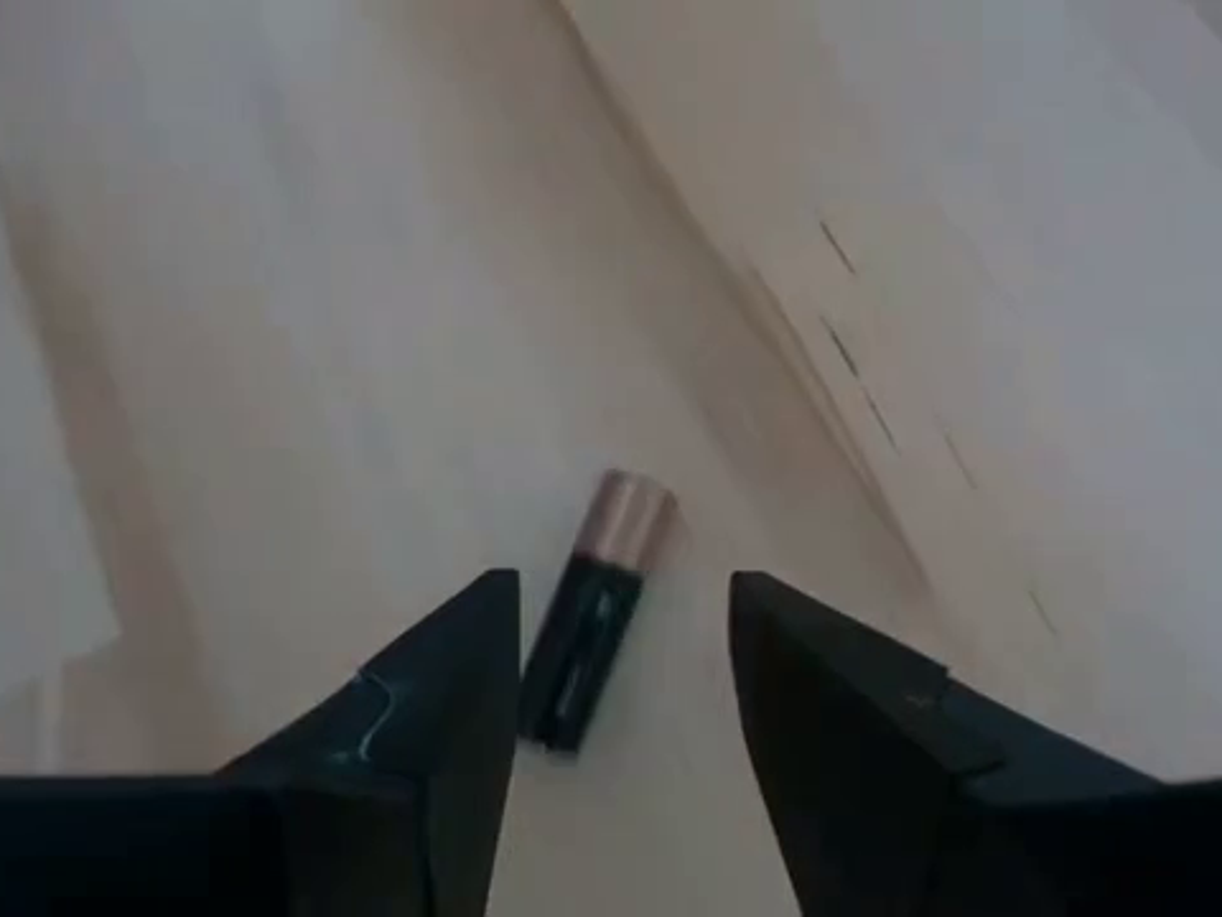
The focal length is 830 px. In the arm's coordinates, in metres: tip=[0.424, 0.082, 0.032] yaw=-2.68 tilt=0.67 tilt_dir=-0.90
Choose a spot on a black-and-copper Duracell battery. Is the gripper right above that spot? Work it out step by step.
Black-and-copper Duracell battery: at (632, 508)
Spot straight below the gripper: (635, 627)
Offset right in the image ≈ 0.000 m
Offset up in the image ≈ 0.020 m
Image right, in the arm's axes = (cos(yaw), sin(yaw)) = (cos(-2.68), sin(-2.68)) = (-0.895, -0.445)
Image up, in the arm's axes = (-sin(yaw), cos(yaw)) = (0.445, -0.895)
Move = offset right × image right + offset up × image up = 0.000 × (-0.895, -0.445) + 0.020 × (0.445, -0.895) = (0.009, -0.018) m
New position = tip + move = (0.424, 0.082) + (0.009, -0.018) = (0.433, 0.064) m
Distance to move = √(0.009² + (-0.018)²) = 0.02012 m
Lined up (within 0.02 m)? 0.02012 ≥ 0.02, so no
